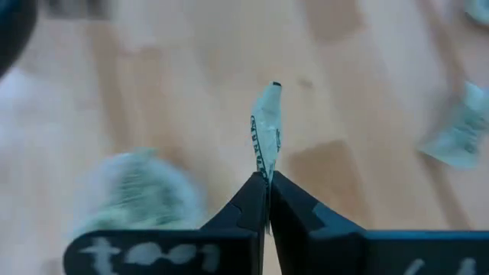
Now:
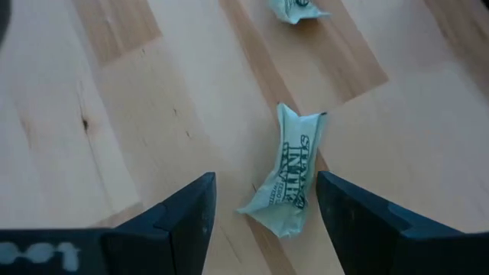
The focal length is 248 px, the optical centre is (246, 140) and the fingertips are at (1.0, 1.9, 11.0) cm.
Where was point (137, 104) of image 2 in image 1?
[344, 73]
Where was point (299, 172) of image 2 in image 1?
[477, 128]
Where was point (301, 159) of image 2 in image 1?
[481, 119]
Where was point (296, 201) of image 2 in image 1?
[468, 147]
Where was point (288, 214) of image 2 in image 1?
[463, 155]
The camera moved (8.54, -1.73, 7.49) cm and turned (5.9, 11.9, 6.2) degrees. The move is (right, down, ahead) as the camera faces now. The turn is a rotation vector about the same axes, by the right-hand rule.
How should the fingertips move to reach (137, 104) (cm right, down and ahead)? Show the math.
In image 1: (344, 73)
Lens distortion: small
Without the rotation = (344, 73) rotated by (-5.9, -11.9, -6.2) degrees = (281, 96)
Disparity in x = 281 − 137 = 144 px
Pixels from centre = 281 − 246 = 35 px
Depth = (focal length × move right − pixels from centre × move ahead) ÷ disparity = (248 × 8.54 − 35 × 7.49) ÷ 144 = (2117.92 − 262.15) ÷ 144 = 1855.77 ÷ 144 = 12.9 cm
Right of the camera = (x − centre x) × depth ÷ focal length = (137 − 246) × 12.9 ÷ 248 = -5.7 cm
Down from the camera = (y − centre y) × depth ÷ focal length = (104 − 140) × 12.9 ÷ 248 = -1.9 cm
Offset = (right, down, depth) − fingertips = (-5.7, -1.9, 12.9) − (1.0, 1.9, 11.0) = (-6.7, -3.8, 1.9) cm
Would closing now pinch that exact spot? no
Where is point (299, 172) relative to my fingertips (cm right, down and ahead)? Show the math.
In image 1: (477, 128)
Lens distortion: small
Without the rotation = (477, 128) rotated by (-5.9, -11.9, -6.2) degrees = (394, 135)
Disparity in x = 394 − 299 = 95 px
Pixels from centre = 394 − 246 = 148 px
Depth = (focal length × move right − pixels from centre × move ahead) ÷ disparity = (248 × 8.54 − 148 × 7.49) ÷ 95 = (2117.92 − 1108.52) ÷ 95 = 1009.4 ÷ 95 = 10.6 cm
Right of the camera = (x − centre x) × depth ÷ focal length = (299 − 246) × 10.6 ÷ 248 = 2.3 cm
Down from the camera = (y − centre y) × depth ÷ focal length = (172 − 140) × 10.6 ÷ 248 = 1.4 cm
Offset = (right, down, depth) − fingertips = (2.3, 1.4, 10.6) − (1.0, 1.9, 11.0) = (1.3, -0.5, -0.4) cm
Would closing now pinch that exact spot? yes
